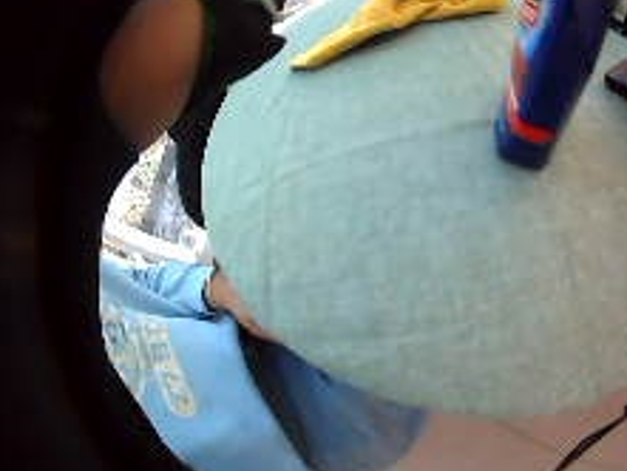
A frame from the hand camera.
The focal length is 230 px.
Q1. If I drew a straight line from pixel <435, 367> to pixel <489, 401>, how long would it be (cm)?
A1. Straight line: 3.5 cm.

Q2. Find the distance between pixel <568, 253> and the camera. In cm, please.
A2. It's about 6.7 cm away.

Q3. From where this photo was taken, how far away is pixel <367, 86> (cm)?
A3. Roughly 18.5 cm.

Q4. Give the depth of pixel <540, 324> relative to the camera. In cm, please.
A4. 7.0 cm from the camera.

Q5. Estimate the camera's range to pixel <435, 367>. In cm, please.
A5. I'd say 9.6 cm.

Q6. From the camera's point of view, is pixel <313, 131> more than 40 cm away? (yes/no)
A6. No

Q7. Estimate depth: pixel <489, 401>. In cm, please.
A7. The depth is 7.5 cm.

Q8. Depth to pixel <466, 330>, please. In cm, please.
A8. 9.2 cm.

